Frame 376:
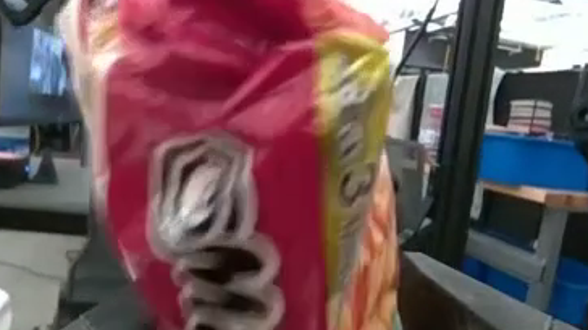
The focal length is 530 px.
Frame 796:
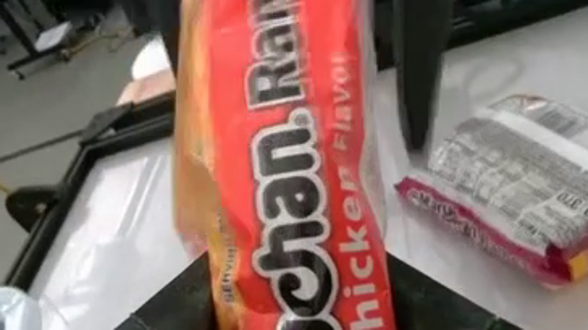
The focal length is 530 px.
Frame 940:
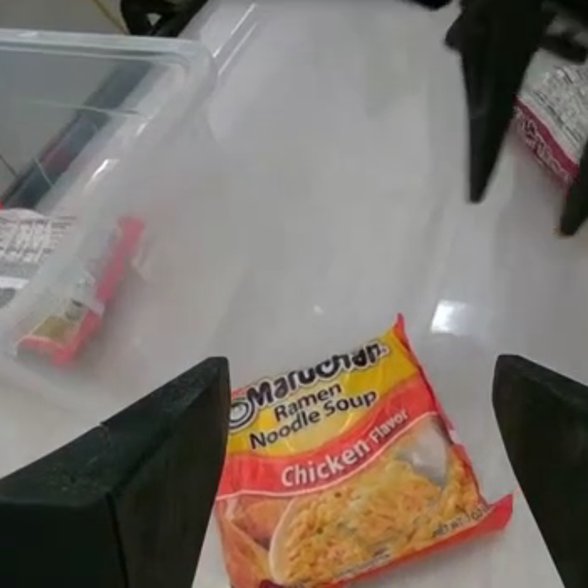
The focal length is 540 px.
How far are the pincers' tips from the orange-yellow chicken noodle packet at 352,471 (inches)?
About 6.2 inches
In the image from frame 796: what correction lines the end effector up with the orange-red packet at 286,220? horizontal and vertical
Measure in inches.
Left 0.2 inches, up 1.0 inches
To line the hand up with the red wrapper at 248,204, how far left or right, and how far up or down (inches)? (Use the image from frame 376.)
Left 0.4 inches, up 1.3 inches
